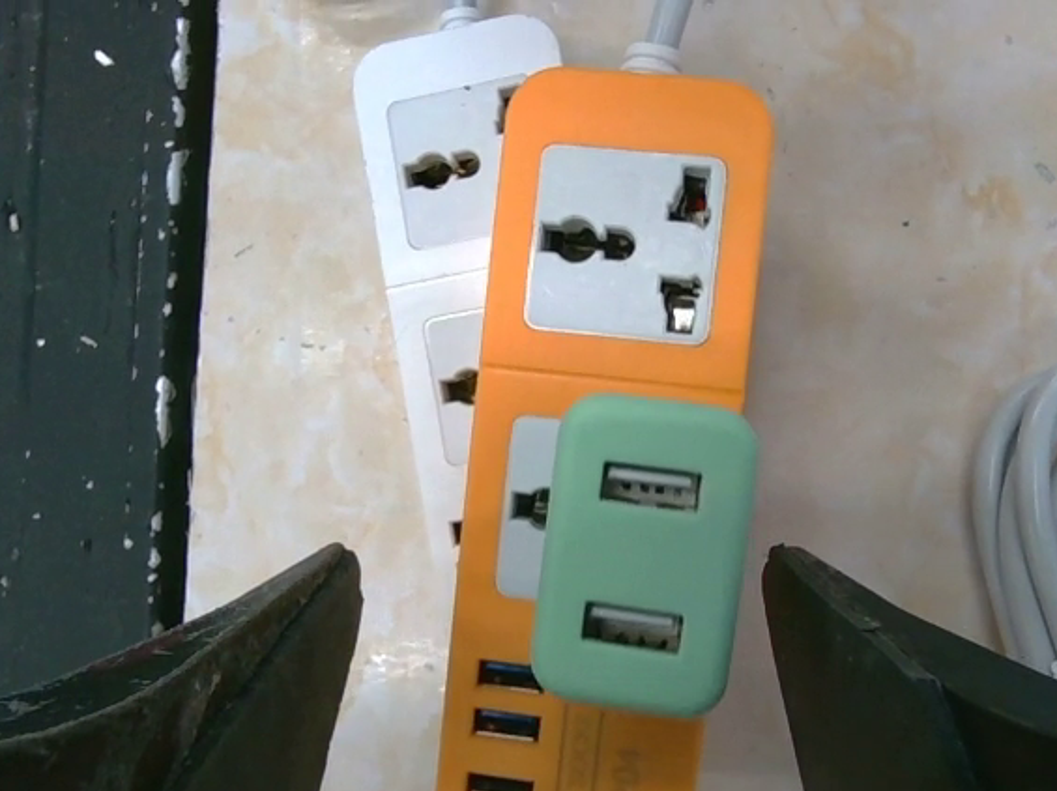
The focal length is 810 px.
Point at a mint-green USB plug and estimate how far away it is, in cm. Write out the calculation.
Pixel: (642, 554)
Edge pixels: (621, 705), (665, 401)
Size in the image = √((665 − 621)² + (705 − 401)²) = 307 px
Actual size ≈ 3.8 cm
Distance from the camera = focal length × actual size ÷ size in the image = 810 × 3.8 ÷ 307 = 10.0 cm
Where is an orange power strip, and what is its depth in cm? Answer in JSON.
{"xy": [618, 281], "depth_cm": 14.5}
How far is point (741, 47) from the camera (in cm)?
20.8
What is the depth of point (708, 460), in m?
0.100
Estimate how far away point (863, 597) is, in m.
0.115
